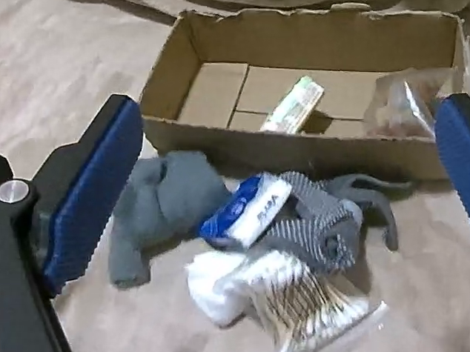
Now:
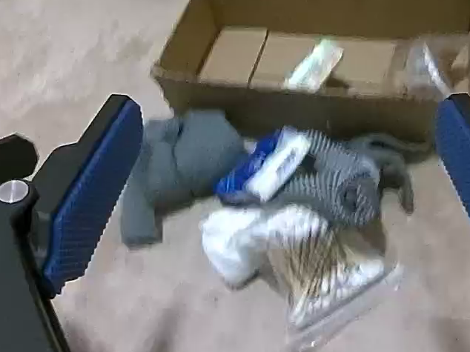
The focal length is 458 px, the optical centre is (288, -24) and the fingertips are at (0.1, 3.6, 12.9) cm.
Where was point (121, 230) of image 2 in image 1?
[109, 269]
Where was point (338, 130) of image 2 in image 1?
[320, 169]
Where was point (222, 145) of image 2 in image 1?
[204, 187]
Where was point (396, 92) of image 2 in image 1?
[377, 129]
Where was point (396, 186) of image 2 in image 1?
[380, 225]
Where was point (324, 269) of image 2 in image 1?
[308, 311]
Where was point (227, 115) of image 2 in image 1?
[208, 158]
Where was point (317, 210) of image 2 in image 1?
[299, 256]
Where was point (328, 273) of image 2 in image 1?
[312, 315]
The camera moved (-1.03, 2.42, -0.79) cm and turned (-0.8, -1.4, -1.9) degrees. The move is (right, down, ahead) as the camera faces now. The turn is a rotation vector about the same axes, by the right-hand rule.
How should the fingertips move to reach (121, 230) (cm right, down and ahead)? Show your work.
Match in image 1: (109, 269)
Lens distortion: too large to triangulate
Estimated depth ~ 28.9 cm
Right of the camera ~ -12.6 cm
Down from the camera ~ 19.1 cm
Offset = (right, down, depth) - fingertips = (-12.6, 19.1, 28.9) - (0.1, 3.6, 12.9) = (-12.7, 15.5, 16.0) cm
Between the fingers? no
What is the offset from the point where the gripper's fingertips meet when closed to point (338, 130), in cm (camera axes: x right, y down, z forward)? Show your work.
Match in image 1: (320, 169)
Lens distortion: too large to triangulate
Estimated depth ~ 33.1 cm
Right of the camera ~ 3.7 cm
Down from the camera ~ 11.6 cm
Offset = (right, down, depth) - fingertips = (3.7, 11.6, 33.1) - (0.1, 3.6, 12.9) = (3.6, 8.0, 20.2) cm
Between the fingers? no
